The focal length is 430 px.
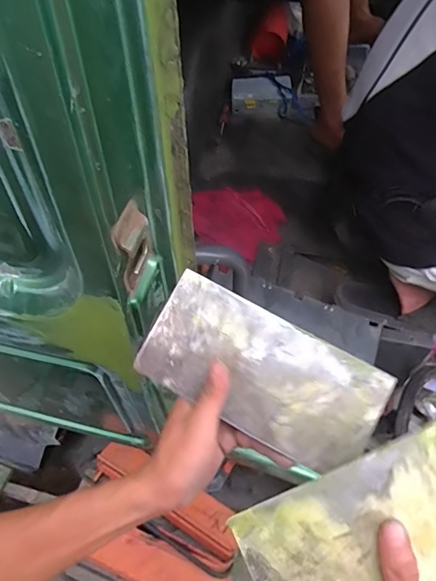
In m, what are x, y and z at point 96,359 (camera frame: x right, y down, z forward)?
(-0.175, 0.097, 0.602)

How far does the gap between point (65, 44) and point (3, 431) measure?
1471mm

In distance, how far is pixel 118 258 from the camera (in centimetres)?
43.2

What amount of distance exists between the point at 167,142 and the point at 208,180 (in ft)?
2.46

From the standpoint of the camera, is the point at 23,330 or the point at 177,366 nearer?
the point at 177,366

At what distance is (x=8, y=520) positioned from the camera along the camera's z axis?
36.8 centimetres

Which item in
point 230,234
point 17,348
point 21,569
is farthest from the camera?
point 230,234

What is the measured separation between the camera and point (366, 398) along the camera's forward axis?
371 mm

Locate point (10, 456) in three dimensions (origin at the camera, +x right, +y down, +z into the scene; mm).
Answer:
(-731, 579, 1473)

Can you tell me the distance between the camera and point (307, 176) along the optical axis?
4.071 feet

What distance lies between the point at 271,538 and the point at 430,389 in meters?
0.87

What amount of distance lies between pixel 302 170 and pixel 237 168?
0.19 m

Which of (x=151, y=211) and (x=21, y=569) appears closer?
(x=21, y=569)

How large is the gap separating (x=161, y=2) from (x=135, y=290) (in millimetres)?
288

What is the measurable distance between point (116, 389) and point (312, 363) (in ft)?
1.29

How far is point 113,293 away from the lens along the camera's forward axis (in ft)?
1.46

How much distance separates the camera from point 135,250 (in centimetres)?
44.0

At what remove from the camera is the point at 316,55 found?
1.06 m

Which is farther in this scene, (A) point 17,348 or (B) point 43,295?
(A) point 17,348

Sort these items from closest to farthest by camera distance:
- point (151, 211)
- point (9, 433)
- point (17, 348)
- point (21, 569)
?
point (21, 569)
point (151, 211)
point (17, 348)
point (9, 433)

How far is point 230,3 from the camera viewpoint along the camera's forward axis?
1.06 meters

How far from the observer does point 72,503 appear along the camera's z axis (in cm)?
36.1

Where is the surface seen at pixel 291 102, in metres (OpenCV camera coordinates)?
(0.216, -0.566, 1.282)
